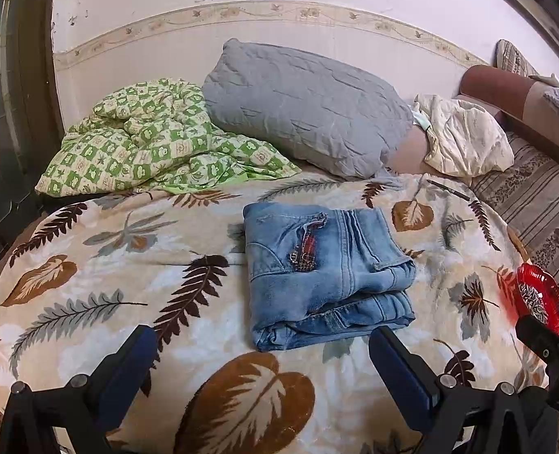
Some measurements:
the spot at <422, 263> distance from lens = 374 mm
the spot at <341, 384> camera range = 213 mm
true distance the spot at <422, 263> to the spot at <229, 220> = 348 mm
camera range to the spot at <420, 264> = 375 mm
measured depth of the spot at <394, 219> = 491 mm
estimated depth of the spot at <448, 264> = 334 mm
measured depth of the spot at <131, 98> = 568 mm
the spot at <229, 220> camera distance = 444 mm
